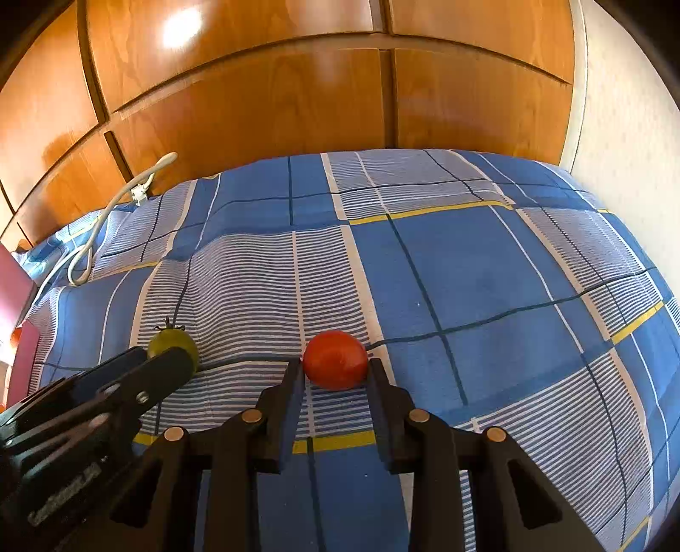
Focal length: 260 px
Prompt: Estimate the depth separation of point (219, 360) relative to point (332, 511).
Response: About 0.053 meters

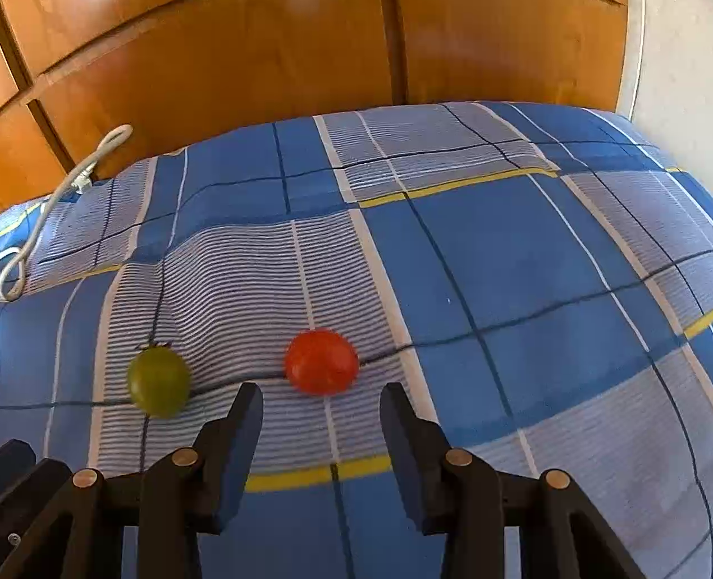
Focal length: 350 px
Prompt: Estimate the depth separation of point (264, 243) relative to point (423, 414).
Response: About 0.069 meters

